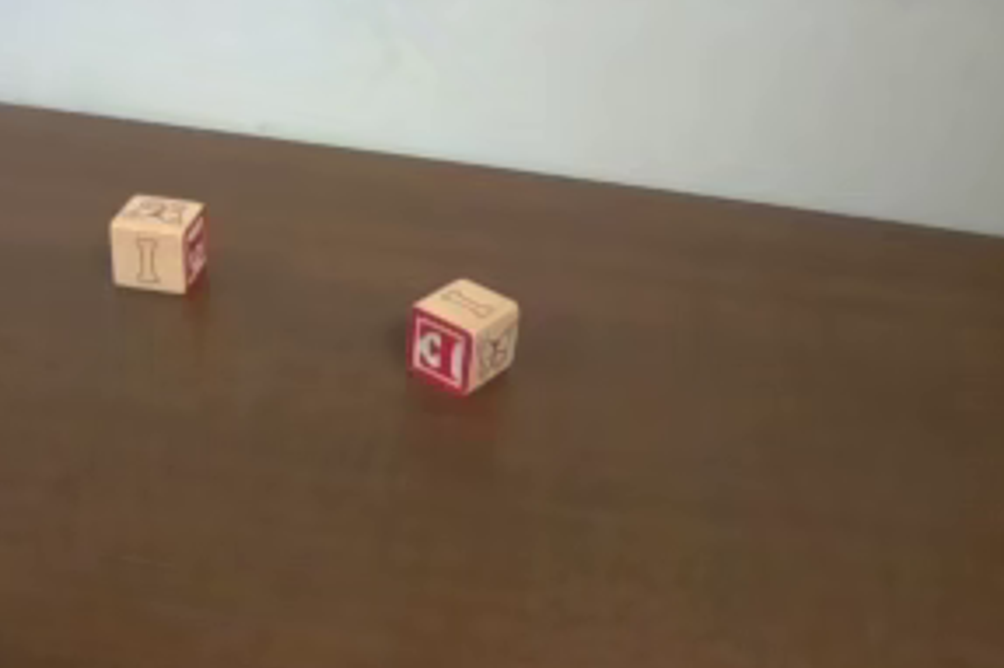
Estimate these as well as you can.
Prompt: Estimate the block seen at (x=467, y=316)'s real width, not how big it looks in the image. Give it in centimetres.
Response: approximately 4.0 centimetres

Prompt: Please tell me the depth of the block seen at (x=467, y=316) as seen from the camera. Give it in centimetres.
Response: approximately 42.9 centimetres

